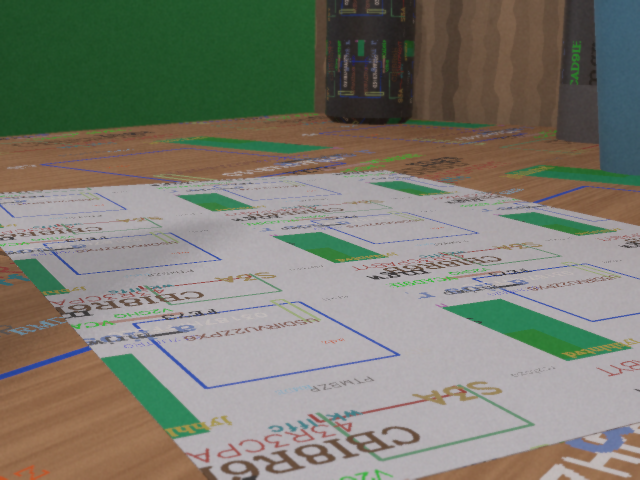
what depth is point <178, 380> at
The camera depth at point <178, 380> is 16.7 centimeters.
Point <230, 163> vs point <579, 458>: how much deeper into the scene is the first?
The additional distance from the camera to point <230, 163>, beyond point <579, 458>, is 35.5 centimeters.
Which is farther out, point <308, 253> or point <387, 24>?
Measured from the camera, the farther of point <308, 253> and point <387, 24> is point <387, 24>.
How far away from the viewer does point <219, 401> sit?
Relative to the camera, point <219, 401> sits at a depth of 15.7 centimeters.
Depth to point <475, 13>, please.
Point <475, 13> is at a depth of 82.0 centimeters.
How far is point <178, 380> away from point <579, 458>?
Point <178, 380> and point <579, 458> are 7.2 centimeters apart.
